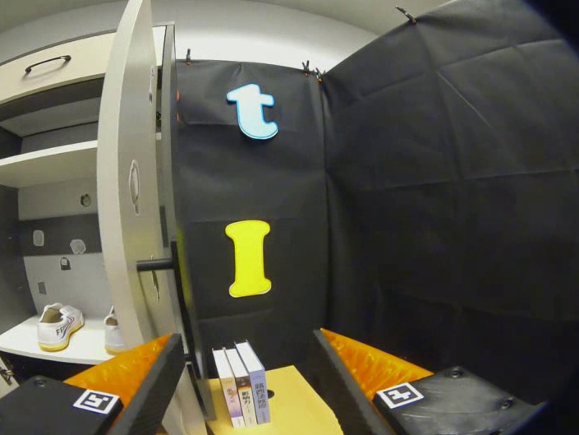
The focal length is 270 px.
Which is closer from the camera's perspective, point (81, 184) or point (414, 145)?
point (81, 184)

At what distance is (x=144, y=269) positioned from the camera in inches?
6.64

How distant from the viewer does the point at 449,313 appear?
0.609m

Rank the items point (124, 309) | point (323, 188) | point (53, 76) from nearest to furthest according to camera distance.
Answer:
point (124, 309) < point (53, 76) < point (323, 188)

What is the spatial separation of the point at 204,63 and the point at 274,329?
134.7 centimetres

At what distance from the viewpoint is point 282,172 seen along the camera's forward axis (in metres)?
1.050

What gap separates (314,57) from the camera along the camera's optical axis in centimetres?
118.3

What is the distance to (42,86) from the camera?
0.273 meters

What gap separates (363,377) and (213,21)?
61.79 inches

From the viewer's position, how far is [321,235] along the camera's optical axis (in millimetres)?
1122

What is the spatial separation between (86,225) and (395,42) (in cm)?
117.3

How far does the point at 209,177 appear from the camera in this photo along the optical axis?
3.024ft

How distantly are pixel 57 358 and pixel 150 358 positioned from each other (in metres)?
0.490

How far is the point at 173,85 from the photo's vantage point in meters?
0.430

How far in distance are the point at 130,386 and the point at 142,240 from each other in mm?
162

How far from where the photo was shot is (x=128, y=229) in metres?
0.161

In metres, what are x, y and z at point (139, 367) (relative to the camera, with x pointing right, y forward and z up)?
(-0.065, 0.088, -0.080)

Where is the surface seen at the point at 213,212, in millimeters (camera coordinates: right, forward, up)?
(-274, 929, 20)

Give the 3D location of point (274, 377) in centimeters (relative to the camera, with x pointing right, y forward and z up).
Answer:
(-2.6, 84.6, -70.2)

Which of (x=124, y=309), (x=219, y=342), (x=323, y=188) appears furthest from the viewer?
(x=323, y=188)

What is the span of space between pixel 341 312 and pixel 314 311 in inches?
4.94

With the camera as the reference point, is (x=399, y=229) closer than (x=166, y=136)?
No

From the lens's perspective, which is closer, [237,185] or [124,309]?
[124,309]
